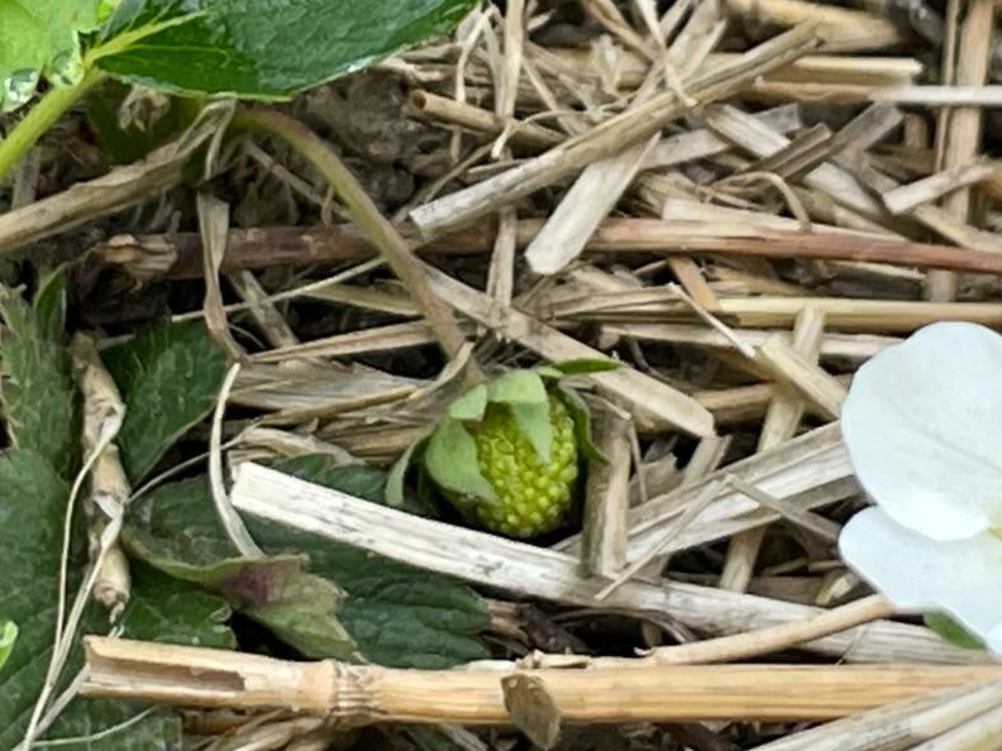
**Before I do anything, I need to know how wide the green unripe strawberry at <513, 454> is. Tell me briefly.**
The green unripe strawberry at <513, 454>: about 1.1cm.

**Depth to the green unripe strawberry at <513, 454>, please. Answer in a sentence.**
The green unripe strawberry at <513, 454> sits about 25.9cm away.

